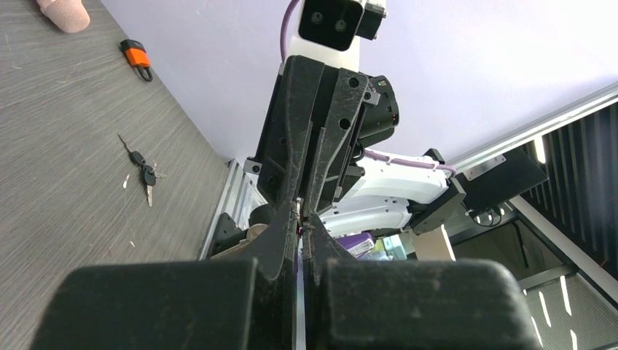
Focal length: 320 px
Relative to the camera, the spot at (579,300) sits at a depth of 128.0 in.
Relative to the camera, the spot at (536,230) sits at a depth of 150.5 in.
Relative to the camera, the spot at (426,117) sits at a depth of 29.5 in.
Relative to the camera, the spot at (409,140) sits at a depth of 30.6 in.
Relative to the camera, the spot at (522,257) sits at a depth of 156.0 in.
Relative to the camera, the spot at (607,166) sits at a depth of 108.3 in.
